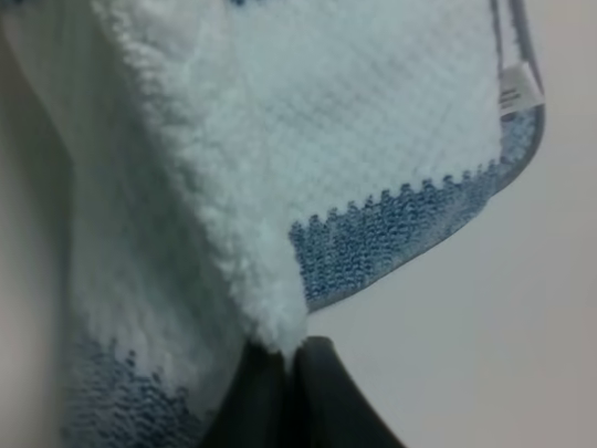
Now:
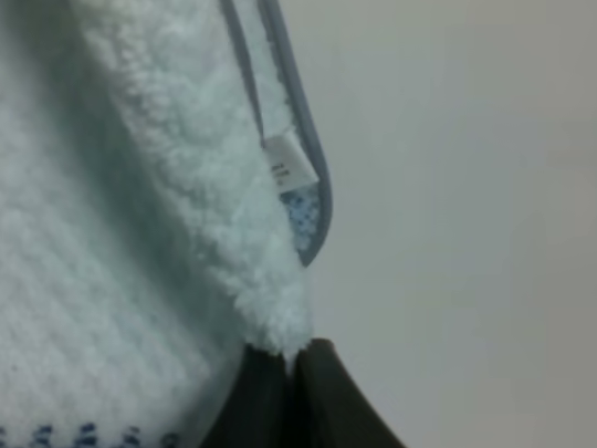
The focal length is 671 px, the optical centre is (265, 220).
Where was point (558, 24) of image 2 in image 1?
out of view
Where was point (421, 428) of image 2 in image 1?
[577, 318]
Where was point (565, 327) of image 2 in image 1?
out of view
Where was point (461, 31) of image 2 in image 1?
out of view
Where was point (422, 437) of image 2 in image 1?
[576, 326]
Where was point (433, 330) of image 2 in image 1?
out of view
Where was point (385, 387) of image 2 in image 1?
[554, 279]
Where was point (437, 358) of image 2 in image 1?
out of view
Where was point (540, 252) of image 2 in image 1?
out of view
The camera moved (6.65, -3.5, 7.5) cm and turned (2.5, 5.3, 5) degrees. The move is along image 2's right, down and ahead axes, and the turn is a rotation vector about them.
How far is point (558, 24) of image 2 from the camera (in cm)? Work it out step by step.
In image 1: out of view, so can't triangulate
Estimated depth ≈ 28.2 cm
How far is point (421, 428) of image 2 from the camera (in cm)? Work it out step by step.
In image 1: (577, 318)
Lens distortion: small
Corrected for the turn = (577, 318) rotated by (-2.5, -5.3, -5) degrees = (514, 320)
Disparity in y = 320 - 428 = -108 px
Pixels from centre = 320 - 220 = 100 px
Depth = (focal length * move down - pixels from centre * move ahead) / disparity = (671 * (-3.5) - 100 * 7.5) / (-108) = (-2348.5 - 750) / (-108) = -3098.5 / (-108) = 28.7 cm
